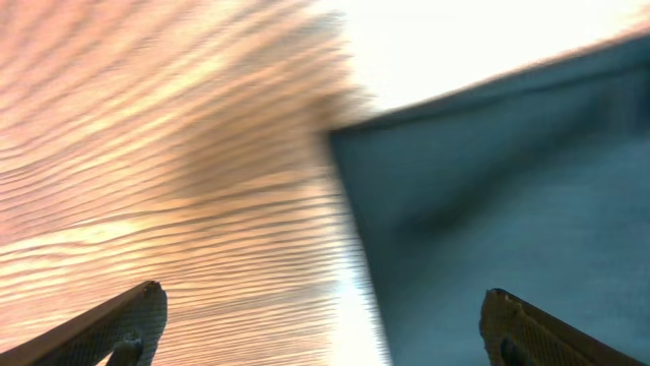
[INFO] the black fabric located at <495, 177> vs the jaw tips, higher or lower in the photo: higher
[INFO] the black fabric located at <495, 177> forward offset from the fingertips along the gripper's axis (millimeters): 87
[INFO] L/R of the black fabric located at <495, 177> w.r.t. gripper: right
